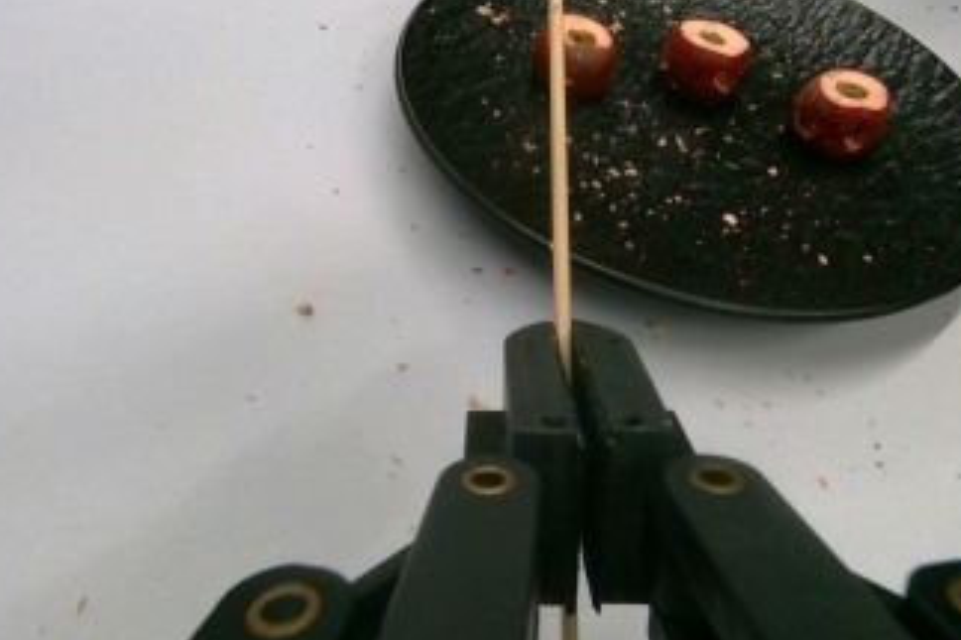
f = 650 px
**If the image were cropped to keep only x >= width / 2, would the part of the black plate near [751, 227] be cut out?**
no

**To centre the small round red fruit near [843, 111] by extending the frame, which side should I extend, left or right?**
right

